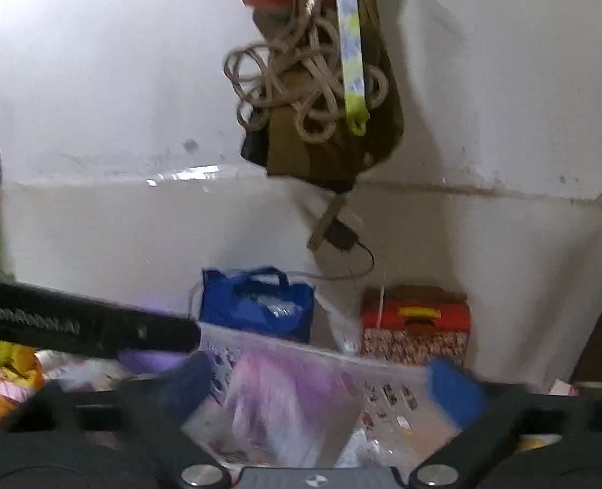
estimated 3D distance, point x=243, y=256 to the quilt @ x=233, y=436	Not in this picture.
the basket @ x=381, y=377 z distance from camera	29.3 cm.
